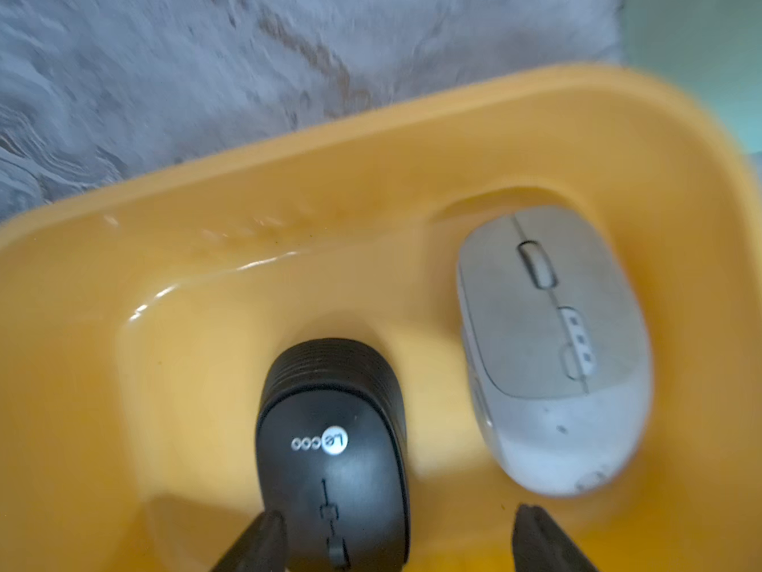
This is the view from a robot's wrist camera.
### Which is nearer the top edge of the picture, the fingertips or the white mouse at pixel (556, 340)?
the white mouse at pixel (556, 340)

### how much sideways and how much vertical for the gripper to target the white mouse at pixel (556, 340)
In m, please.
right 0.051 metres / up 0.021 metres

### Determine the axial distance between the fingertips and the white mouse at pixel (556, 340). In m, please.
0.045 metres

